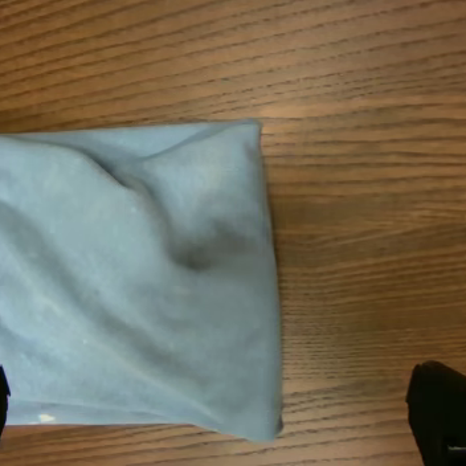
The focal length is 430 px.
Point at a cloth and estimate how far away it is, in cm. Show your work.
Position in the image: (80, 266)
Opposite edges: (66, 133), (74, 423)
Apparent size = sqrt((74 - 66)**2 + (423 - 133)**2) = 290 px
True size ~ 18.7 cm
Distance = focal length * true size / apparent size = 430 * 18.7 / 290 = 27.7 cm
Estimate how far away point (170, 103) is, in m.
0.248
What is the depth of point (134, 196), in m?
0.257
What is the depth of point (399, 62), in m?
0.228
